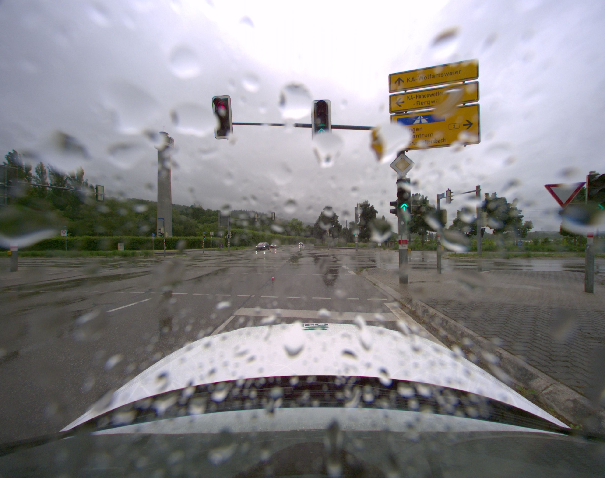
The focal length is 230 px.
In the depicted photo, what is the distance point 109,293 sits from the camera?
680 cm

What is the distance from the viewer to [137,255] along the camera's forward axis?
25661 millimetres

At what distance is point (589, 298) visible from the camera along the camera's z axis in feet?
18.3

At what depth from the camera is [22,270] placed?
1355 cm

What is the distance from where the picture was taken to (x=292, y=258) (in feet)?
62.6

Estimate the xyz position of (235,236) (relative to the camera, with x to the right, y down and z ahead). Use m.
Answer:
(-15.37, -0.36, 48.68)

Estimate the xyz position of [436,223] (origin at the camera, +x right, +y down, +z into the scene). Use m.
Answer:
(21.34, -2.28, 37.30)

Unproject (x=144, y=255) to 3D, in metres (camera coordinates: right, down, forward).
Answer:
(-18.62, 2.02, 25.97)

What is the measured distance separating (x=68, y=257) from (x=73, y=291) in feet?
91.9

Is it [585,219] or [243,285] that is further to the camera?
[585,219]

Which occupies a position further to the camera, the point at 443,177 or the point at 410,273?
the point at 410,273

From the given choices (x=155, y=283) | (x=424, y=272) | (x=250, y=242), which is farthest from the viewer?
(x=250, y=242)

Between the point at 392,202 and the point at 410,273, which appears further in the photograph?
the point at 410,273

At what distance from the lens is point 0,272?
12886 millimetres

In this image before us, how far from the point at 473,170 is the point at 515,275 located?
16.3 feet

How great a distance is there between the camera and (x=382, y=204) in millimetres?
7939

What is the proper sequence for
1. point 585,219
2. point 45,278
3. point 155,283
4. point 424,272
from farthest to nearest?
point 585,219
point 45,278
point 424,272
point 155,283

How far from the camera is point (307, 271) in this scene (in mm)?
10926

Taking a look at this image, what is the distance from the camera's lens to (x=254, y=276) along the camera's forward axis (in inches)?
373

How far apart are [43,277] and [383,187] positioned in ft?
51.9

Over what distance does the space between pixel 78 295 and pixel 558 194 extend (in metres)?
14.5

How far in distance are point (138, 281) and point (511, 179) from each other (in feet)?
45.4

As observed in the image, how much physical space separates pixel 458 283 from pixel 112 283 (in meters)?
12.4
